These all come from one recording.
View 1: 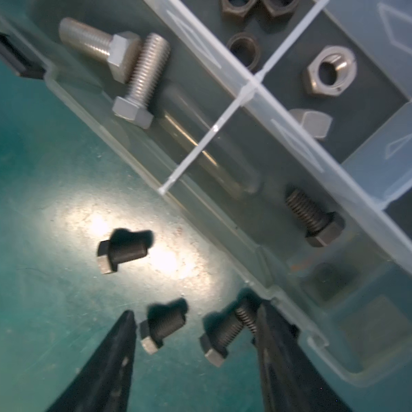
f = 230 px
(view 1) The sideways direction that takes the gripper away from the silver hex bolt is right.
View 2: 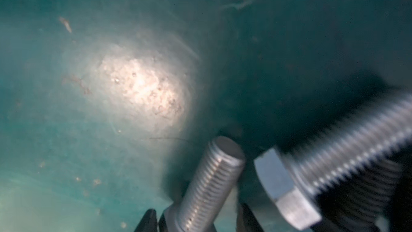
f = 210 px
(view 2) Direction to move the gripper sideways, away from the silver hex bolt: left.
